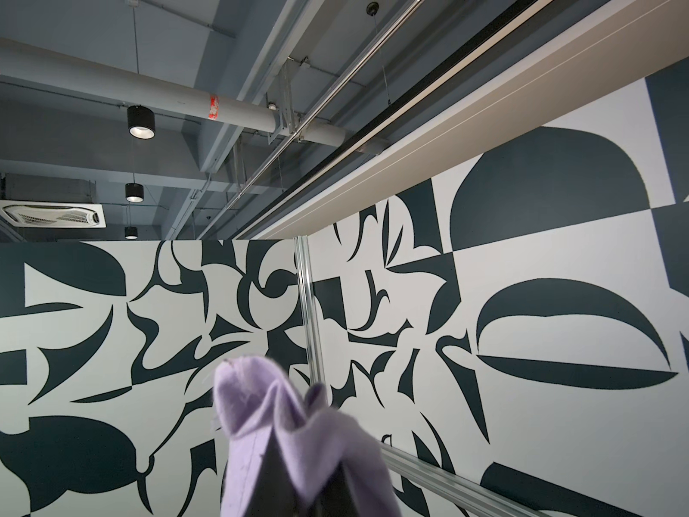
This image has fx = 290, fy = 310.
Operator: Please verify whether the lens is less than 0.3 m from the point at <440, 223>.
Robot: no
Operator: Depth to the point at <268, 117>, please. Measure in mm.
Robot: It's about 2134 mm away.
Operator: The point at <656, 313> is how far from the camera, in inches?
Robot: It's about 14.1 in away.
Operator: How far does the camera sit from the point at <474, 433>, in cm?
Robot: Maybe 52.4 cm.
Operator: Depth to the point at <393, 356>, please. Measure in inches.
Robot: Roughly 25.7 in from the viewpoint.
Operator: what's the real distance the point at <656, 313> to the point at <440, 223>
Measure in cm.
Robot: The distance is about 28.2 cm.
